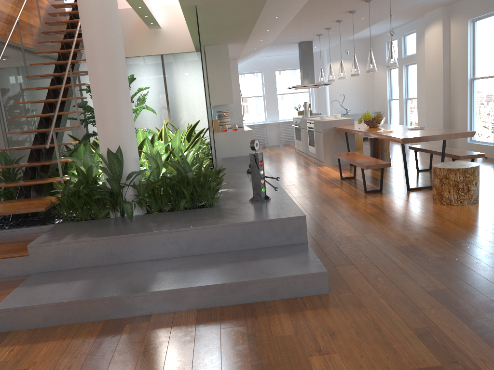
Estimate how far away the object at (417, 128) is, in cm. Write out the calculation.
Endpoints: (407, 129), (425, 127)
True span: about 24.0 cm
Apparent span = sqrt((425 - 407)^2 + (129 - 127)^2) = 18 px
Focal length: about 430 px
Distance = focal length * true span / apparent span = 430 * 24.0 / 18 = 573.3 cm
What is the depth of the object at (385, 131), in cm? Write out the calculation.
Endpoints: (377, 131), (393, 130)
True span: about 22.5 cm
Apparent span = sqrt((393 - 377)^2 + (131 - 130)^2) = 16 px
Distance = focal length * true span / apparent span = 430 * 22.5 / 16 = 604.7 cm
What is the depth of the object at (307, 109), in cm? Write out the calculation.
Endpoints: (306, 101), (307, 118)
True span: about 36.8 cm
Apparent span = sqrt((307 - 306)^2 + (118 - 101)^2) = 17 px
Distance = focal length * true span / apparent span = 430 * 36.8 / 17 = 930.8 cm
